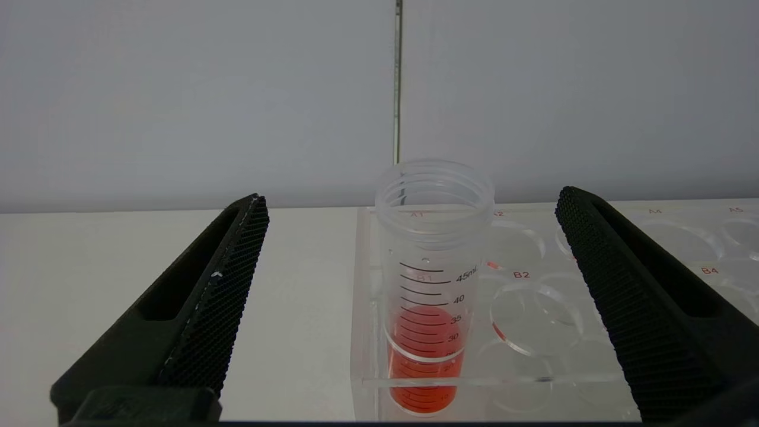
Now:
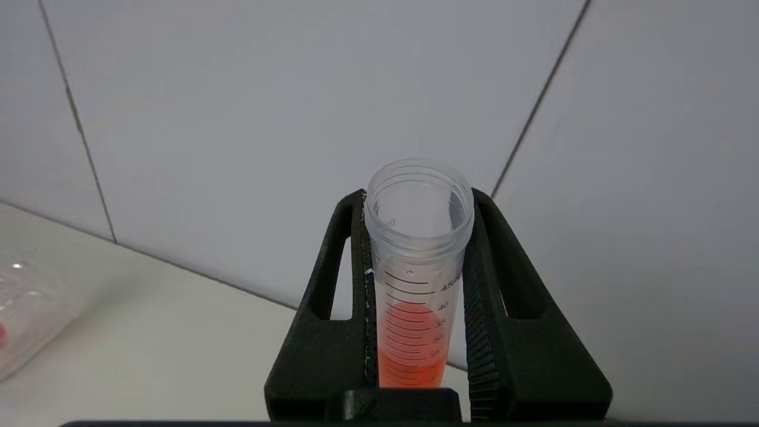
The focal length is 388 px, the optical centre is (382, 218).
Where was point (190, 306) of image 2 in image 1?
[12, 250]
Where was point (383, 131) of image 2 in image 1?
out of view
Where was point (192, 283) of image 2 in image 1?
[16, 224]
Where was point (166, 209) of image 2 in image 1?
out of view
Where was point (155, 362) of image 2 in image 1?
out of view
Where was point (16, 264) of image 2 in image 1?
out of view
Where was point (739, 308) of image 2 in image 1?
out of view
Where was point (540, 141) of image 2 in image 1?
out of view
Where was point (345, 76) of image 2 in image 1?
out of view
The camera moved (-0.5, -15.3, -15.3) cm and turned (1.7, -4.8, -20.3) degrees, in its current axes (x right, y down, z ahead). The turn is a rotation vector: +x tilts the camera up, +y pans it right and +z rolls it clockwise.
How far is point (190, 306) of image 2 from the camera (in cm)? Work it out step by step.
Match in image 1: (12, 250)
Lens distortion: small
With the camera's turn undone = (12, 250) rotated by (-1.7, 4.8, 20.3) degrees = (79, 143)
Disparity in y = 143 - 306 = -163 px
Pixels from centre = 143 - 218 = -75 px
Depth = (focal length × move down - pixels from centre × move ahead) / disparity = (388 × (-15.3) - (-75) × (-15.3)) / (-163) = (-5936.4 - 1147.5) / (-163) = -7083.9 / (-163) = 43.5 cm
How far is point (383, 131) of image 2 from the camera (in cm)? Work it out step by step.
Match in image 1: out of view, so can't triangulate
Estimated depth ≈ 30.5 cm
